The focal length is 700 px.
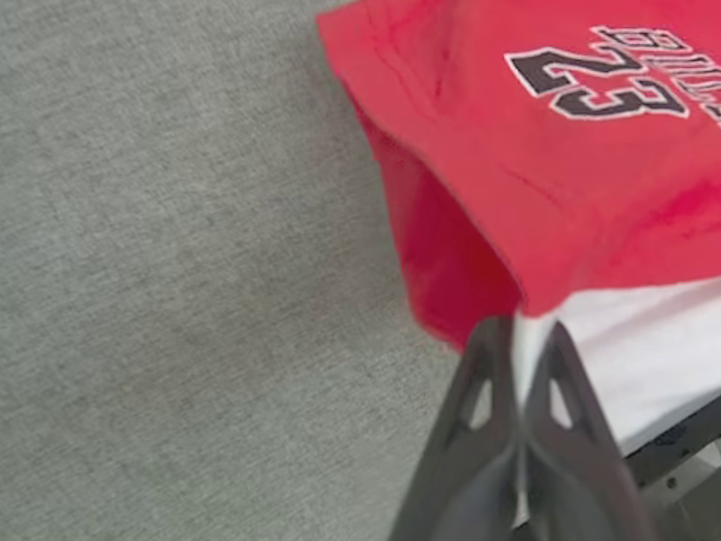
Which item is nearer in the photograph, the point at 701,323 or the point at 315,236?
the point at 701,323

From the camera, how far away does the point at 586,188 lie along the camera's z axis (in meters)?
0.130

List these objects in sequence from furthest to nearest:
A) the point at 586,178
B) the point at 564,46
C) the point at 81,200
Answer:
the point at 81,200
the point at 564,46
the point at 586,178

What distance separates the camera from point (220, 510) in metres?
0.207

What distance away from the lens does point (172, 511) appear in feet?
0.674

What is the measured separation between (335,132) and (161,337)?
0.071m

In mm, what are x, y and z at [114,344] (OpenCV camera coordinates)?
(-61, 19, 198)

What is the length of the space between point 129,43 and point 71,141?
0.028m

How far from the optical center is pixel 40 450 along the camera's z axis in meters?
0.199

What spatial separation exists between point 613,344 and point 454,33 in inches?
3.47

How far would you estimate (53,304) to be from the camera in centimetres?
19.5

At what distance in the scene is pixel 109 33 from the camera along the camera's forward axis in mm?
190

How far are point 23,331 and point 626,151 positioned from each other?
153 millimetres

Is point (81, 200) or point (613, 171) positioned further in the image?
point (81, 200)

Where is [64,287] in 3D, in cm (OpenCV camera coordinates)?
(-7.1, 0.5, 19.5)

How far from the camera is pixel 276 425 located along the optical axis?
0.205 m

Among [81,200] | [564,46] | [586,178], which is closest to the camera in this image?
[586,178]

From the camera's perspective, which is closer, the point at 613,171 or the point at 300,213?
the point at 613,171

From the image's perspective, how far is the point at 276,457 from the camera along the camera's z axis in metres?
0.207

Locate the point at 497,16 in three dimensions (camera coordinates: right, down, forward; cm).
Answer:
(3.4, -6.4, 17.5)

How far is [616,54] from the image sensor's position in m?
0.169

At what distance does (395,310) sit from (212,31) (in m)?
0.087
